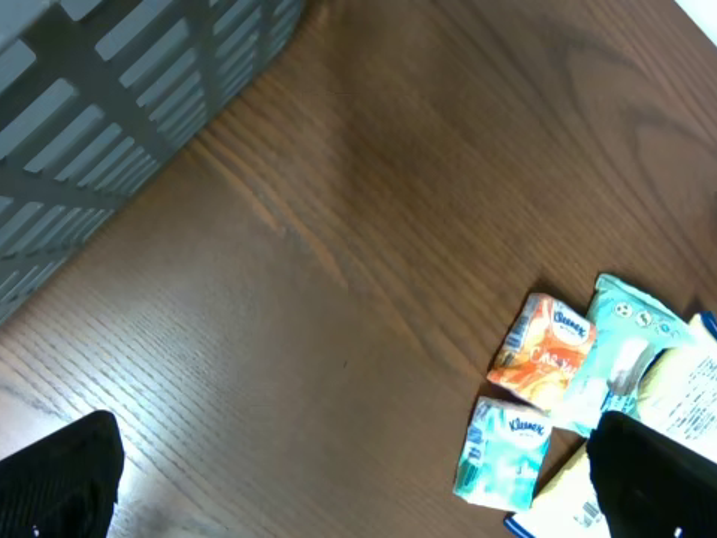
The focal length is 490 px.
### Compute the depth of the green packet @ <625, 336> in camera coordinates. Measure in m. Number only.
0.358

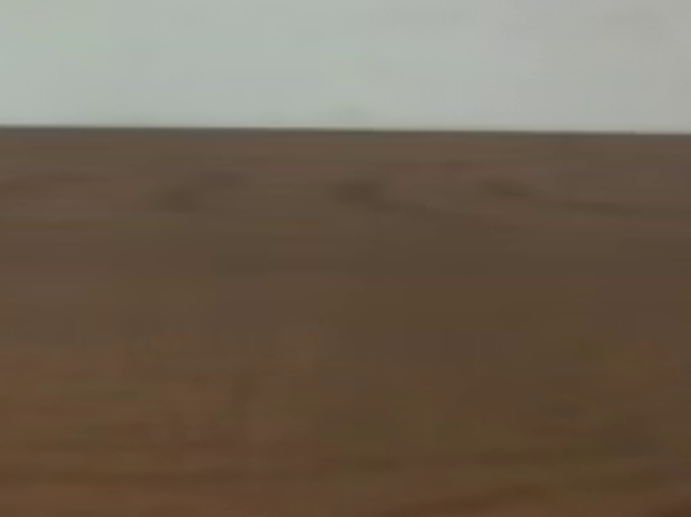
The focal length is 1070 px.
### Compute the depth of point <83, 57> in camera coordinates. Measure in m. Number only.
0.577

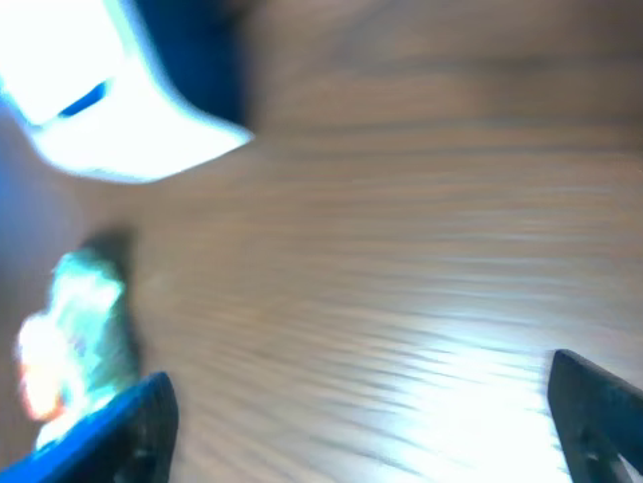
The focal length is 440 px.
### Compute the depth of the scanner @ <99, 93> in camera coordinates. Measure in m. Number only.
0.188

